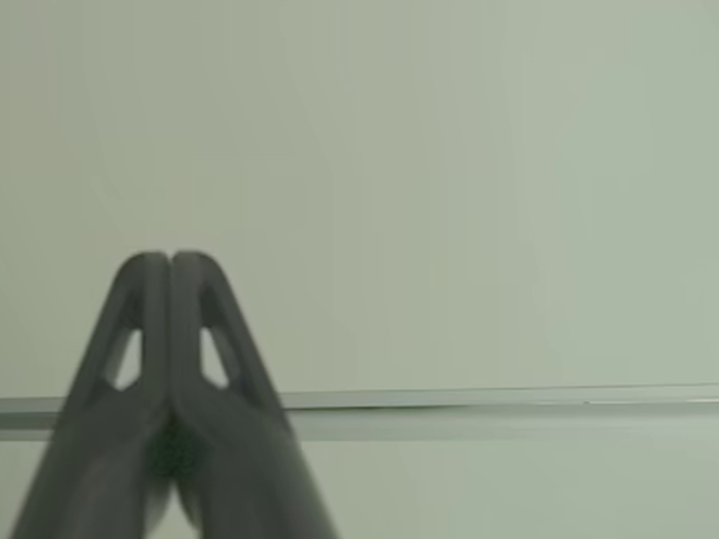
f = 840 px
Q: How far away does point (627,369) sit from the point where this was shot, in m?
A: 0.962 metres
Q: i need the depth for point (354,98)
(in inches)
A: 28.1 inches
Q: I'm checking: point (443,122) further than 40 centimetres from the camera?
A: yes
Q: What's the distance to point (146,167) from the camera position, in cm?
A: 72.0 centimetres
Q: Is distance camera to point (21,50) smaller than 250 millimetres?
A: no
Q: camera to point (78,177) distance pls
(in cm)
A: 71.4 centimetres
